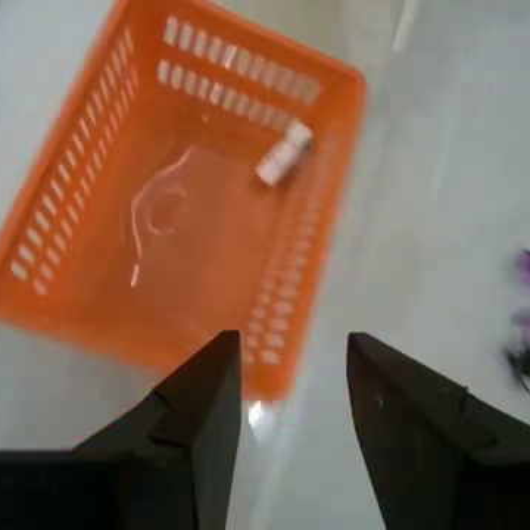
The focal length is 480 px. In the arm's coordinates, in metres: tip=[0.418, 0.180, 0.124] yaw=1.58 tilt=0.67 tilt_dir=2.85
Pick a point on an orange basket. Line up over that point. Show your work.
Orange basket: at (177, 193)
Spot straight below the gripper: (217, 381)
Error right in the image ≈ -0.023 m
Error up in the image ≈ 0.090 m
Image right, in the arm's axes = (cos(yaw), sin(yaw)) = (cos(1.58), sin(1.58)) = (-0.009, 1.000)
Image up, in the arm's axes = (-sin(yaw), cos(yaw)) = (-1.000, -0.009)
Move = error right · image right + error up · image up = -0.023 · (-0.009, 1.000) + 0.090 · (-1.000, -0.009) = (-0.090, -0.024) m
Goal = tip + move = (0.418, 0.180) + (-0.090, -0.024) = (0.328, 0.156) m
Length of the move = √((-0.090)² + (-0.024)²) = 0.093 m
Lined up already (within 0.02 m)? 0.093 ≥ 0.02, so no
